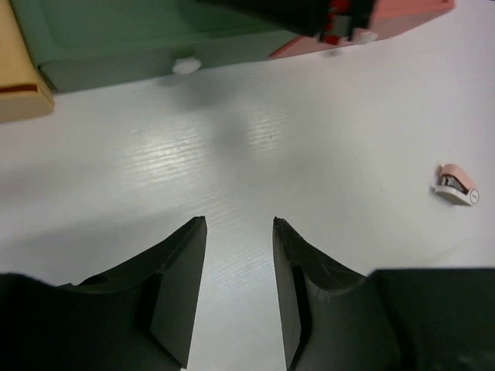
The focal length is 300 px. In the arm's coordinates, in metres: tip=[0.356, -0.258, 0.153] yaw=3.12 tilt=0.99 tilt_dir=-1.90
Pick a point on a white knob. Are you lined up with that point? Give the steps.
White knob: at (184, 66)
Going straight down, the gripper lands at: (178, 214)
Gap right in the image ≈ -0.006 m
Gap up in the image ≈ 0.115 m
Image right, in the arm's axes = (cos(yaw), sin(yaw)) = (cos(3.12), sin(3.12)) = (-1.000, 0.022)
Image up, in the arm's axes = (-sin(yaw), cos(yaw)) = (-0.022, -1.000)
Move = gap right × image right + gap up × image up = -0.006 × (-1.000, 0.022) + 0.115 × (-0.022, -1.000) = (0.003, -0.115) m
Target = tip + move = (0.356, -0.258) + (0.003, -0.115) = (0.359, -0.373) m
Length of the move = √(0.003² + (-0.115)²) = 0.115 m
Lined up (within 0.02 m)? 0.115 ≥ 0.02, so no
